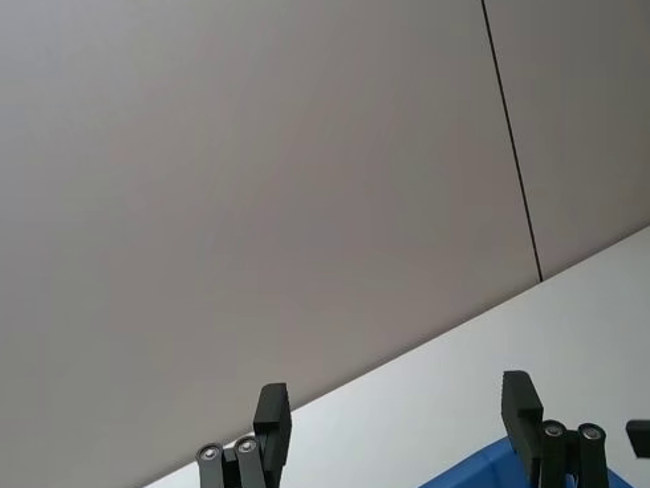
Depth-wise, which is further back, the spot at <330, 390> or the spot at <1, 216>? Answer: the spot at <330, 390>
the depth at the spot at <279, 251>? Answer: 55.1 centimetres
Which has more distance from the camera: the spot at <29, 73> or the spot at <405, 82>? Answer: the spot at <405, 82>
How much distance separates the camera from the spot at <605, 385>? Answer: 46.5 centimetres
